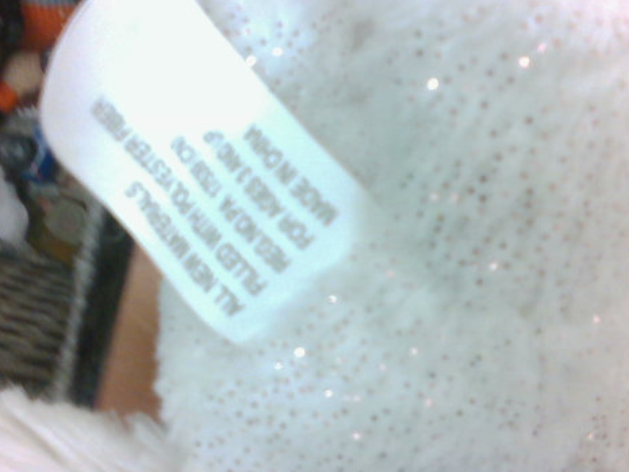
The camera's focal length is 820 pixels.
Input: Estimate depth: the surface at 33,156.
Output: 58.2 cm
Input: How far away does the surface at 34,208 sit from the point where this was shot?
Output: 60.1 cm
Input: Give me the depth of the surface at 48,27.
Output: 55.6 cm
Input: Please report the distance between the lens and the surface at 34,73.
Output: 57.3 cm
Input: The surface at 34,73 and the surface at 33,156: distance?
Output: 5.8 cm
